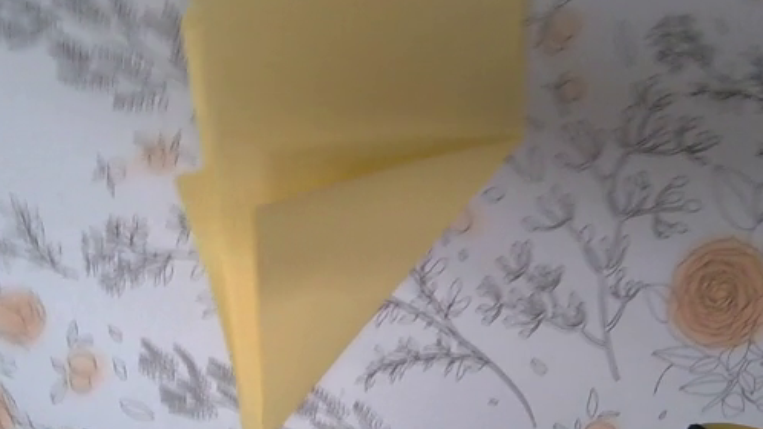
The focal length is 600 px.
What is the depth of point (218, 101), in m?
0.18
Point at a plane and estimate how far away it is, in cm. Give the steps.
Position in the image: (353, 89)
Opposite edges: (203, 154), (506, 154)
Size in pixels = 506 - 203 = 303 px
Actual size ≈ 9.6 cm
Distance = focal length · actual size / size in pixels = 600 · 9.6 / 303 = 19.0 cm
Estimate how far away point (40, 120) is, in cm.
18.1
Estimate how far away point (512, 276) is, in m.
0.20
